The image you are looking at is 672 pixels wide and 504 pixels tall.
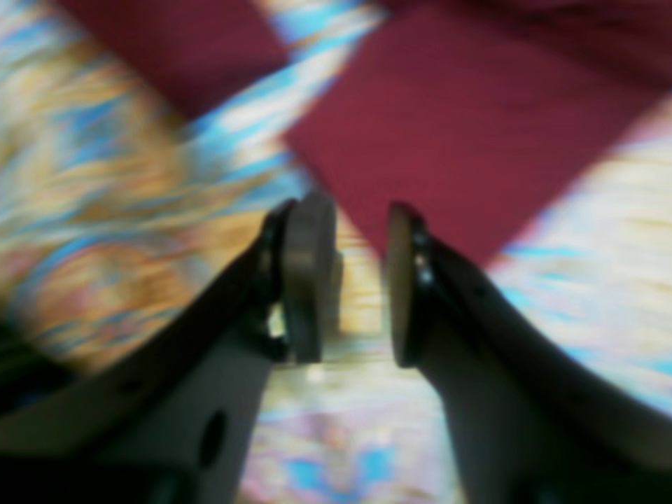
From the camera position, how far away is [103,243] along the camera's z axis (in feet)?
0.573

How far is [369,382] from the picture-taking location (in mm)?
172

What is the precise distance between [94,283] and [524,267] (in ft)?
0.635

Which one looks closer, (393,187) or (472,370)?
(472,370)

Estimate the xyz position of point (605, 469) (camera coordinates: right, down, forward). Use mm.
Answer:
(31, 25, 42)

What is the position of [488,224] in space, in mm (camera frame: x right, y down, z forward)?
(69, -13, 172)

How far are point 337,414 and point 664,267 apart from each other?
165 millimetres

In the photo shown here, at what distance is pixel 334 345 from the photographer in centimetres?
17.3

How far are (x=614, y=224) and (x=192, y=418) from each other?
190mm

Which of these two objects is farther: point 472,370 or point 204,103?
point 204,103

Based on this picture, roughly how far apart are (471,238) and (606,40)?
113mm

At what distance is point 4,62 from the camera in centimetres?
17.7

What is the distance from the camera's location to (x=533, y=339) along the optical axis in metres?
0.065

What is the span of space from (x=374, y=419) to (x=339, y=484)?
1.29 inches

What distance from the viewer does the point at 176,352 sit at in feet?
0.214

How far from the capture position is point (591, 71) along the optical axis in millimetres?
172

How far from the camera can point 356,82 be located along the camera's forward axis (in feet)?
0.571

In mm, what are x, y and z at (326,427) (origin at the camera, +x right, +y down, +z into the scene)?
(-4, 79, 172)

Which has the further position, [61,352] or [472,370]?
[61,352]

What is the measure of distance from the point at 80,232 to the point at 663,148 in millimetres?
269

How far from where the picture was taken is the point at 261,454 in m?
0.172
